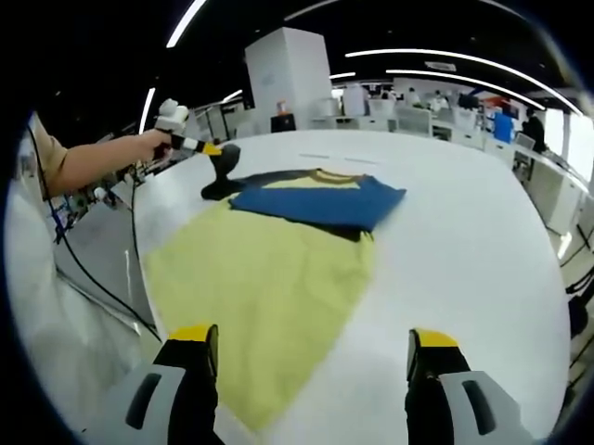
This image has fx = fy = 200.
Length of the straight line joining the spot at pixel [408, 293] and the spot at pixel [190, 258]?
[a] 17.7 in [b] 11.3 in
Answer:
b
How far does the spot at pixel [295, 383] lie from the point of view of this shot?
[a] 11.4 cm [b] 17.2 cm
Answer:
a
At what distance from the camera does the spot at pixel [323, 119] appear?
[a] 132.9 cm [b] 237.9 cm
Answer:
b
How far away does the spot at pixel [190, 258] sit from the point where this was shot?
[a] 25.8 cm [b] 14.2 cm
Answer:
a
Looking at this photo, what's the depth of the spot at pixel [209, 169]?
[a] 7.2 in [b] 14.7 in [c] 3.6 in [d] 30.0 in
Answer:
d
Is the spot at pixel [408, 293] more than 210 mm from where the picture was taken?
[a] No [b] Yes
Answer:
a
